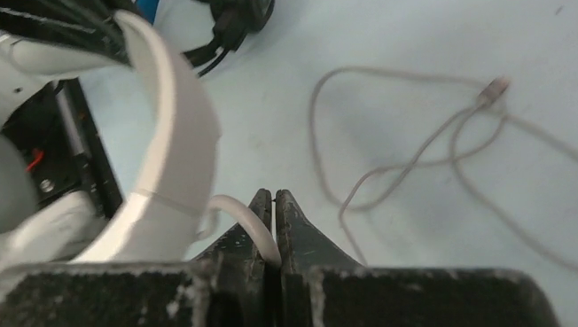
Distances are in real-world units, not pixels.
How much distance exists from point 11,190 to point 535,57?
551 mm

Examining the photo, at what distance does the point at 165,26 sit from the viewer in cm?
54.5

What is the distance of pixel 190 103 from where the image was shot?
16.7 cm

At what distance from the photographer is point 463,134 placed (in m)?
0.437

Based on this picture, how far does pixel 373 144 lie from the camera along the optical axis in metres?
0.440

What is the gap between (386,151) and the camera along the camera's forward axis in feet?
1.430

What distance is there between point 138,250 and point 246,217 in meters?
0.062

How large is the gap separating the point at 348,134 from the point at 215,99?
6.84 inches

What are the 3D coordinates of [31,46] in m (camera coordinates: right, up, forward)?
(-0.150, 0.068, 0.213)

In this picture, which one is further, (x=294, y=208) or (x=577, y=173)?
(x=577, y=173)

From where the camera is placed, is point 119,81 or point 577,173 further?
point 119,81

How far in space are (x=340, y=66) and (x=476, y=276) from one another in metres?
0.477

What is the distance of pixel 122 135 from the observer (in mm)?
474

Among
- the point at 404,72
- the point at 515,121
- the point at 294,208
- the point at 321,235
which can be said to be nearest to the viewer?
the point at 321,235

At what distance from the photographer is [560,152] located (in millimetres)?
419

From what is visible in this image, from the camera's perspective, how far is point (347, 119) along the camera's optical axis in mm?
457

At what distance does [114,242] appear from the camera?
13.8cm

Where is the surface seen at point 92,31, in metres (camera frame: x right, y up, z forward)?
(-0.106, 0.071, 0.198)

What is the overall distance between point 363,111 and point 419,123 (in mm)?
66

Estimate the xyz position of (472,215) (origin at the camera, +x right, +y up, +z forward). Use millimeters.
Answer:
(188, -53, 398)

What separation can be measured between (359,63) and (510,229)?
0.837ft

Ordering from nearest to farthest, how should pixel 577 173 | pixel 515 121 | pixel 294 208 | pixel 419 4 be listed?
pixel 294 208, pixel 577 173, pixel 515 121, pixel 419 4

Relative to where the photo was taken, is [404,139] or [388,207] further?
[404,139]
